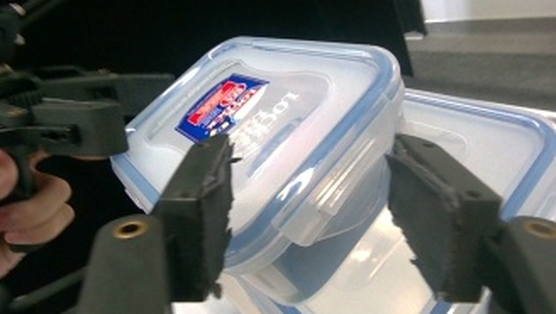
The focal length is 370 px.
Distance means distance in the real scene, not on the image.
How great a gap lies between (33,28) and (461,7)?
1610 millimetres

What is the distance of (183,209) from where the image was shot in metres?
0.070

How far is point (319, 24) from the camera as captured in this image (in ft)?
4.484

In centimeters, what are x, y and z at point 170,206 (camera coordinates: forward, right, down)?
(7.0, -2.0, 0.9)

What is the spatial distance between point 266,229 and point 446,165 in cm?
4.6

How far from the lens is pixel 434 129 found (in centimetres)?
17.1

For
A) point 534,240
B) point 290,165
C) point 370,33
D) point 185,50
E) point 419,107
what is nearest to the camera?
point 534,240

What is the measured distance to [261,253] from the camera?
3.82 inches

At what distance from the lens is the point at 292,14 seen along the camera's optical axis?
1.324m

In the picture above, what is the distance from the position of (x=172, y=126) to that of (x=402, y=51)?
1.294 metres

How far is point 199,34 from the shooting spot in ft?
3.792

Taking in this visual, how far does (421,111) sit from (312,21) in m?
1.267

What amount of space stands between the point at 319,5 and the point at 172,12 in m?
0.531

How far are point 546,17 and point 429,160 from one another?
5.634ft

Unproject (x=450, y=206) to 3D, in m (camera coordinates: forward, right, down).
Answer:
(0.072, 0.034, 0.010)

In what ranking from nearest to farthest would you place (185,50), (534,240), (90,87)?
1. (534,240)
2. (90,87)
3. (185,50)

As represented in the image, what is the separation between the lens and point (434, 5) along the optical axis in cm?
166.6

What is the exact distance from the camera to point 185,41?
113.2cm

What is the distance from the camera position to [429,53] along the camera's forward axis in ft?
5.736

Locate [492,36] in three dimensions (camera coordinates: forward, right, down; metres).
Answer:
(1.568, 0.934, -0.525)

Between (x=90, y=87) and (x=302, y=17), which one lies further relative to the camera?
(x=302, y=17)

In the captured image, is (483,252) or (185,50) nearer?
(483,252)

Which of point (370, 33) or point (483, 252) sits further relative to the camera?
point (370, 33)
